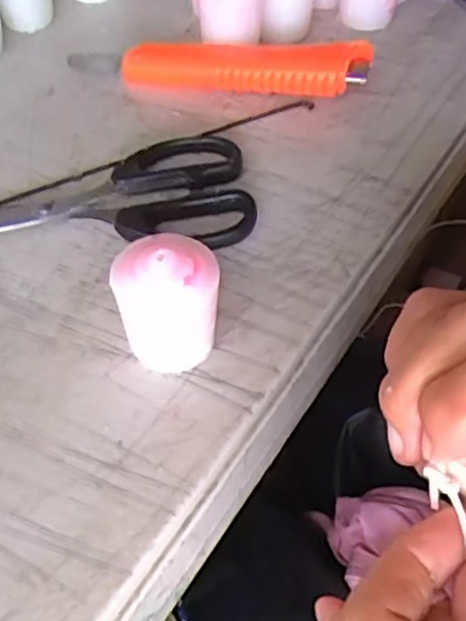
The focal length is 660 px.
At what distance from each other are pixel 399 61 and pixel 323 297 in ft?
0.649

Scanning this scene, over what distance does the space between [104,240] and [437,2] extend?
0.972 feet

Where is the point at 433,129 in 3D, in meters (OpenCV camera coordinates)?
(0.105, -0.094, 0.356)

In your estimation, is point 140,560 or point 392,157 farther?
point 392,157

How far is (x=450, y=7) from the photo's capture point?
0.443 meters

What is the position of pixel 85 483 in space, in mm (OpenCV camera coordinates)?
(-51, 60, 221)

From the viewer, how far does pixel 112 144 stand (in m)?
0.349

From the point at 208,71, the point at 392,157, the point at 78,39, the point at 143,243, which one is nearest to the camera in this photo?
the point at 143,243

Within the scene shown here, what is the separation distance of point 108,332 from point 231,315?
51 millimetres

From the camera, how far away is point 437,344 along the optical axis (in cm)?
17.8

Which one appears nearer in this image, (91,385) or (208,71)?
(91,385)

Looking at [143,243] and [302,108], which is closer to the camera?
[143,243]

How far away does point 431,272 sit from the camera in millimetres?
839

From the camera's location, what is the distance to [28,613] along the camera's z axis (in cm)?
19.4

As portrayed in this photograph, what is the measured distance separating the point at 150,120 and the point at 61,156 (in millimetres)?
55

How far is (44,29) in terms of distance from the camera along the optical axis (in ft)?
1.461

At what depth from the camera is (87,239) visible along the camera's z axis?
0.988 feet

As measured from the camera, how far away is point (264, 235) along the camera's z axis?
302mm

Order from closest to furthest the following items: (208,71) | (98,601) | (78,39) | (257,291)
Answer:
1. (98,601)
2. (257,291)
3. (208,71)
4. (78,39)

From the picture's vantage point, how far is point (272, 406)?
0.253 meters

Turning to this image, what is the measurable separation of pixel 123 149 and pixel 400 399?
223mm

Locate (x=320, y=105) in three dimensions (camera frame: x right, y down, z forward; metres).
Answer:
(0.047, -0.111, 0.365)

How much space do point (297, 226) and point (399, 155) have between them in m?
0.074
